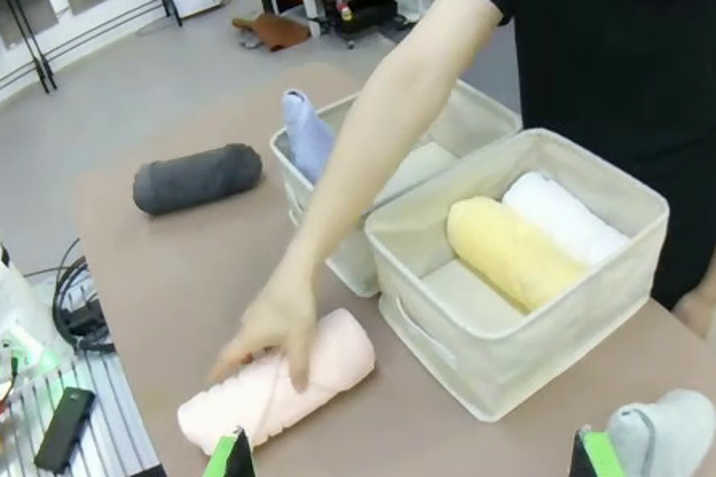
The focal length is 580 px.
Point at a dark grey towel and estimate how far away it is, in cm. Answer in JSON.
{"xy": [198, 179], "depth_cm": 85.6}
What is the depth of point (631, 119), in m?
0.636
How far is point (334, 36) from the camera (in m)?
3.156
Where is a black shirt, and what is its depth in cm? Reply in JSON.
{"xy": [650, 66], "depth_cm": 56.8}
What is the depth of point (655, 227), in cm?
56.7
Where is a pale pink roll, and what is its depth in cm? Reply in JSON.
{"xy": [259, 402], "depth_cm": 57.8}
